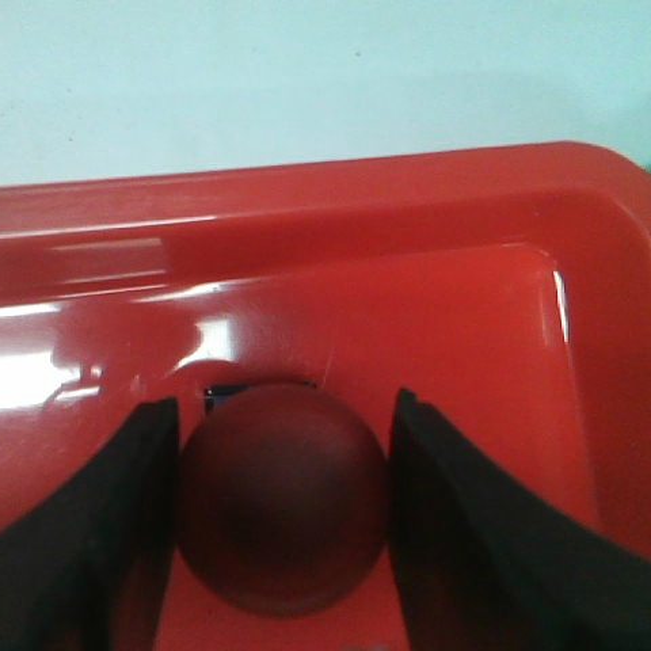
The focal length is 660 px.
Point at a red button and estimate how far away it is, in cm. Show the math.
Location: (282, 499)
Edge pixels: (282, 383), (282, 616)
Size in pixels = 616 − 383 = 233 px
Physical size ≈ 3.8 cm
Depth = focal length × physical size ÷ size in pixels = 660 × 3.8 ÷ 233 = 10.8 cm
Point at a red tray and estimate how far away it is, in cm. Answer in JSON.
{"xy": [418, 259], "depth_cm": 20.6}
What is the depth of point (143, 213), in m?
0.16
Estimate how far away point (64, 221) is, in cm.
15.8
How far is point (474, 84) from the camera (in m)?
0.22
